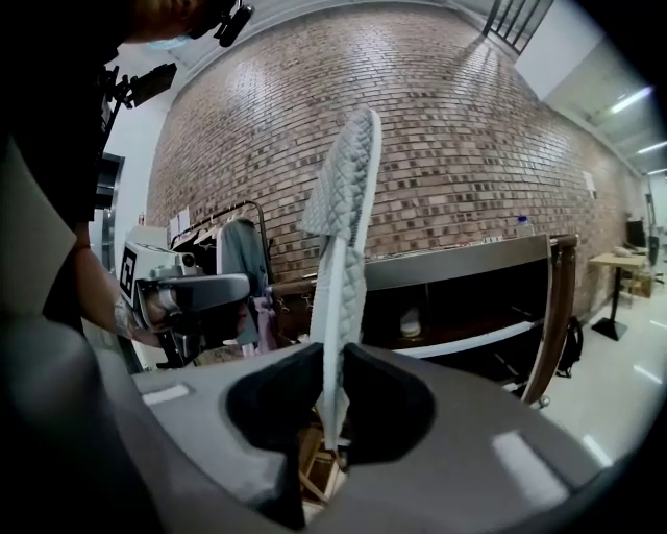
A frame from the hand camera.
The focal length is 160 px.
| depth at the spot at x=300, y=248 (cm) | 97.3 |
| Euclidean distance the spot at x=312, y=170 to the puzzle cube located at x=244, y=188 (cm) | Can't see any puzzle cube |
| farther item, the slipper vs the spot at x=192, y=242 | spot at x=192, y=242 |
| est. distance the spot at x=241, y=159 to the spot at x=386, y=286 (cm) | 143.6 |
